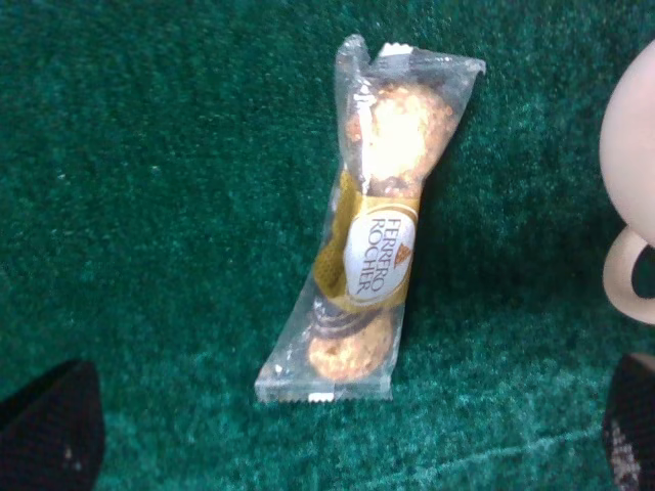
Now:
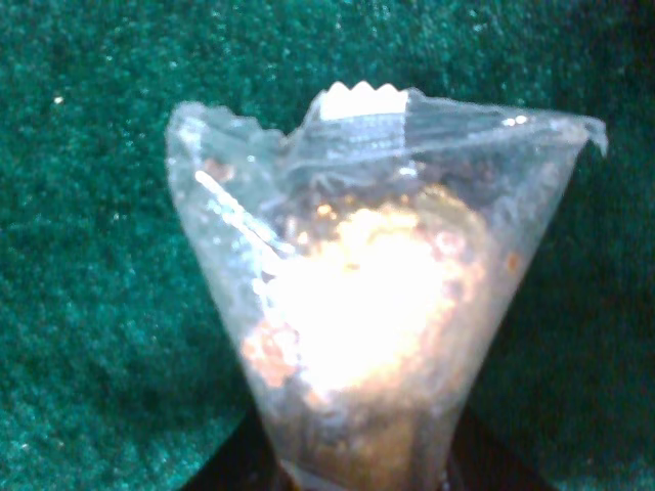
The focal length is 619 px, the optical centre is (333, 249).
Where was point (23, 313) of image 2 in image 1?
[194, 164]
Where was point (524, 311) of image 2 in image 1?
[440, 176]
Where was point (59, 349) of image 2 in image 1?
[209, 185]
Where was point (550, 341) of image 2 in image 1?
[453, 194]
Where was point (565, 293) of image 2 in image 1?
[459, 167]
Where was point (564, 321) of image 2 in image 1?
[459, 183]
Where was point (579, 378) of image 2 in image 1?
[468, 217]
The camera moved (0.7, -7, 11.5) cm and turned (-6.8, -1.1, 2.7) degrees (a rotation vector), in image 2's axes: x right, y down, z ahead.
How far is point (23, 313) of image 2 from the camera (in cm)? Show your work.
In image 1: (194, 164)
Lens distortion: small
With the camera's turn undone = (194, 164) rotated by (6.8, 1.1, -2.7) degrees = (198, 95)
Shift in y = 95 - 313 = -218 px
Pixels from centre = 95 - 249 = -154 px
Depth = (focal length * move down - pixels from centre * move ahead) / shift = (619 * (-7) - (-154) * 11.5) / (-218) = (-4333 - (-1771)) / (-218) = -2562 / (-218) = 11.8 cm
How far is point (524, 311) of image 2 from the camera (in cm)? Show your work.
In image 1: (440, 176)
Lens distortion: small
With the camera's turn undone = (440, 176) rotated by (6.8, 1.1, -2.7) degrees = (449, 94)
Shift in y = 94 - 311 = -217 px
Pixels from centre = 94 - 249 = -155 px
Depth = (focal length * move down - pixels from centre * move ahead) / shift = (619 * (-7) - (-155) * 11.5) / (-217) = (-4333 - (-1782.5)) / (-217) = -2550.5 / (-217) = 11.8 cm
